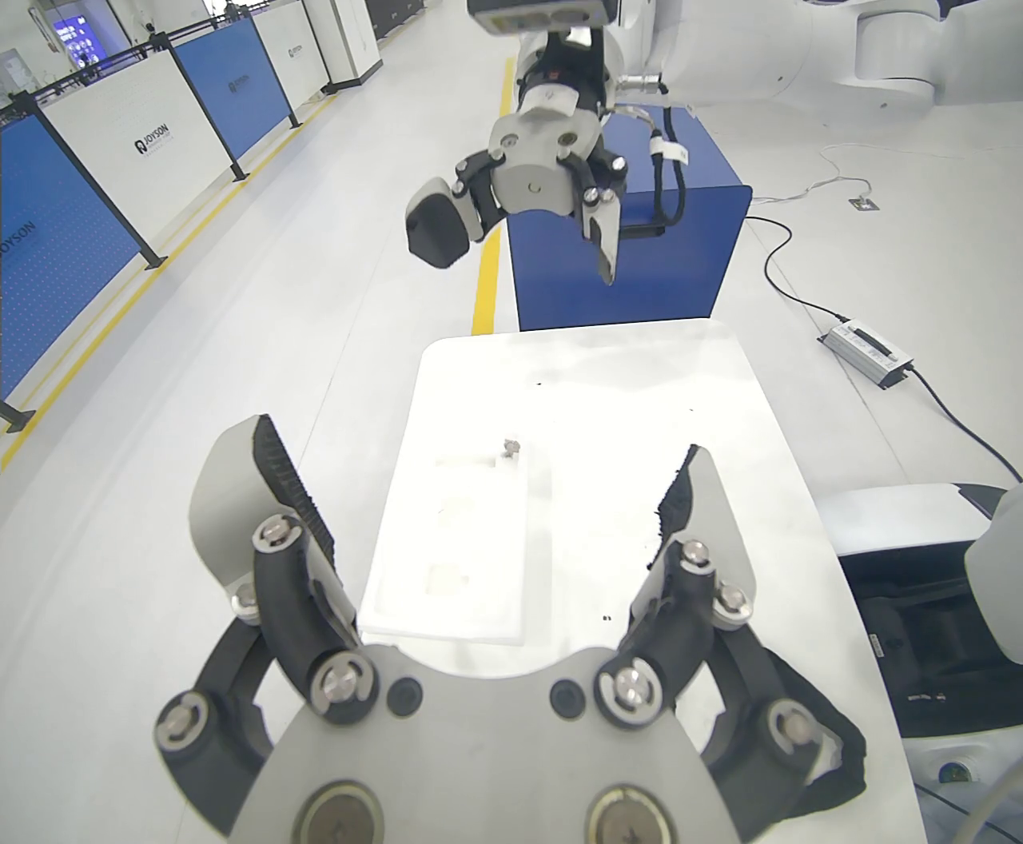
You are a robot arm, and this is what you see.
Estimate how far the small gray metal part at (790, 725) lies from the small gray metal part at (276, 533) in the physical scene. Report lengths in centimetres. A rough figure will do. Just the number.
10
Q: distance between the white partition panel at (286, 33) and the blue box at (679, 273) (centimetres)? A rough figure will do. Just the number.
594
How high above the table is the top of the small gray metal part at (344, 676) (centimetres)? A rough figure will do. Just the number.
45
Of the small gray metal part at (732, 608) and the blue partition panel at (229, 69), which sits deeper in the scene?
blue partition panel
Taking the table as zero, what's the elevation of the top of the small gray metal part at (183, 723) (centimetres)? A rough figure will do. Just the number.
45
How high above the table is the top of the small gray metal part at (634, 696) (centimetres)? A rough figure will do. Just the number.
45
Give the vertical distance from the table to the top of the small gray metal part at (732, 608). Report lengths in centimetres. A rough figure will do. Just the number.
43
